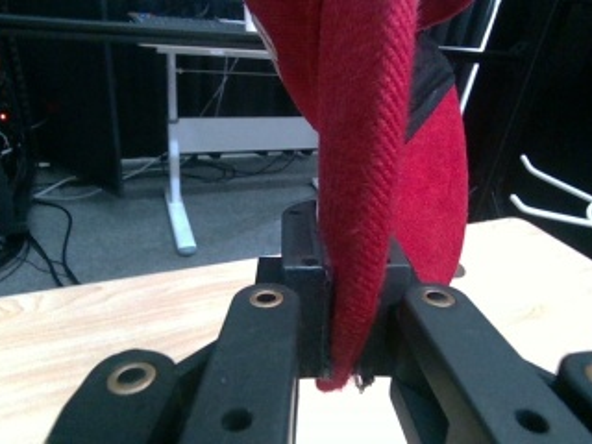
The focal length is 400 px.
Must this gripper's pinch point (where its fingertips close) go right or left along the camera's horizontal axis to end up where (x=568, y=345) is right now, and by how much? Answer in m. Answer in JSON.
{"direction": "right", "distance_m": 0.299}

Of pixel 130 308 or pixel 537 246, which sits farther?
pixel 537 246

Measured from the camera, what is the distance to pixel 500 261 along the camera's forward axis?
584mm

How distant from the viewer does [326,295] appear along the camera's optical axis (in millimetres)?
84

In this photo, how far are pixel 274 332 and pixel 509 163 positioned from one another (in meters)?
1.68

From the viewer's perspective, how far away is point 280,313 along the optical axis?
71 millimetres

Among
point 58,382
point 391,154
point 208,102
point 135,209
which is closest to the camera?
point 391,154

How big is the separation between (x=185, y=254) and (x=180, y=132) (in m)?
0.51

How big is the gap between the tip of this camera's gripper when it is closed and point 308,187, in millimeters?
1969

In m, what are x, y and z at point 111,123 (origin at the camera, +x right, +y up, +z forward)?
(-0.643, 0.345, 1.388)

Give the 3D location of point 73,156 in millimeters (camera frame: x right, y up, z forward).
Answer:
(-900, 265, 1602)

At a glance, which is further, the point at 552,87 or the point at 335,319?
the point at 552,87

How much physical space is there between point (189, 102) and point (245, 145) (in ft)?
1.04

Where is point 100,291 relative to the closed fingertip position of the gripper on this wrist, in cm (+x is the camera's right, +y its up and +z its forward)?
(-21.9, -6.7, 31.6)

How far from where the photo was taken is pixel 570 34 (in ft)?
4.36

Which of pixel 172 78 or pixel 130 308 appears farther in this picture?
pixel 172 78

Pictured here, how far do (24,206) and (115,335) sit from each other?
141.4 centimetres

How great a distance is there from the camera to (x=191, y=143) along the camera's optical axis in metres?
1.66

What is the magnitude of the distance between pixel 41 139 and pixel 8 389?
167.9 centimetres

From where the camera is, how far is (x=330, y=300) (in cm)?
8.5

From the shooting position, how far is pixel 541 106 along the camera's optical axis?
1459mm

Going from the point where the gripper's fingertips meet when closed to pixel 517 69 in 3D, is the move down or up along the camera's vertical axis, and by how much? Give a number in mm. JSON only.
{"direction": "up", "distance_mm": 523}

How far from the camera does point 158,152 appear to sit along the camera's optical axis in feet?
6.71

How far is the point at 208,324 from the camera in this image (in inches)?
16.14

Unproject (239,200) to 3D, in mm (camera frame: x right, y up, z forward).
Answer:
(-263, 99, 1868)

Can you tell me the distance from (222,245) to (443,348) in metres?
1.53

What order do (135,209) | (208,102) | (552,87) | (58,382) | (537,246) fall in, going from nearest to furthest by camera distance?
(58,382) → (537,246) → (552,87) → (135,209) → (208,102)
